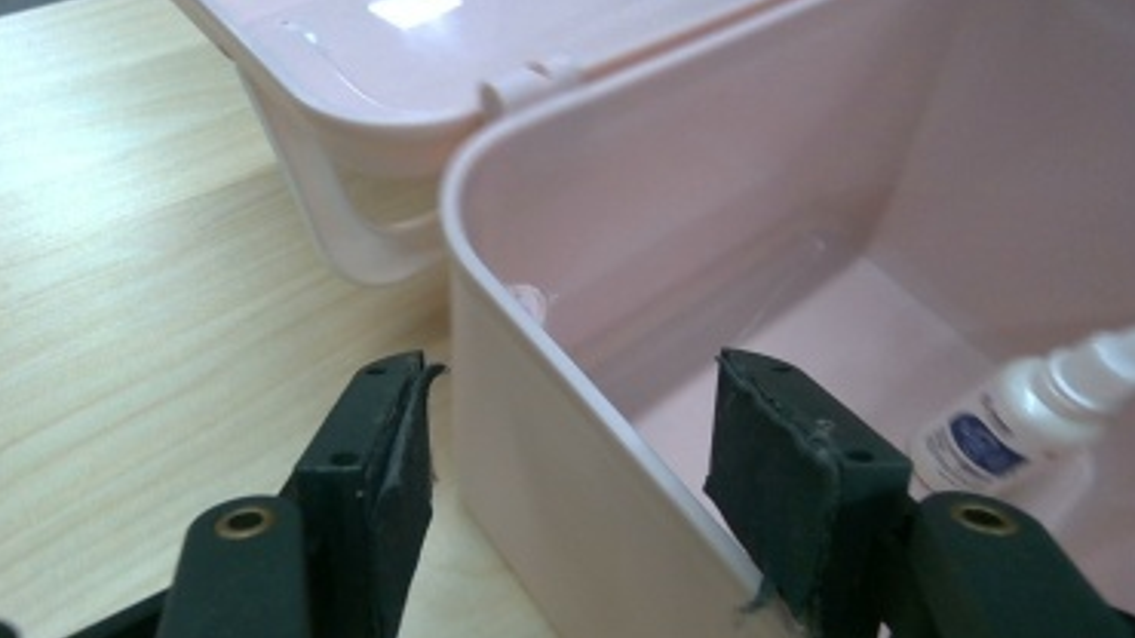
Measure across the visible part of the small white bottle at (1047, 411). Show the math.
Actual size ≈ 2.9 cm
Opposite edges: (1016, 362), (1072, 450)
Apparent size = √((1072 − 1016)² + (450 − 362)²) = 104 px
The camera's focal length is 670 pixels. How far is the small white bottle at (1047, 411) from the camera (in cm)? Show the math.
Distance from the camera = focal length × actual size ÷ apparent size = 670 × 2.9 ÷ 104 = 18.7 cm
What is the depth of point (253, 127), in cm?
29.7
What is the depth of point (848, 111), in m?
0.224
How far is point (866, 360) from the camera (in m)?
0.256
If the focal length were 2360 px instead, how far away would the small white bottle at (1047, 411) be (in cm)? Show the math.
Distance from the camera = focal length × actual size ÷ apparent size = 2360 × 2.9 ÷ 104 = 65.8 cm
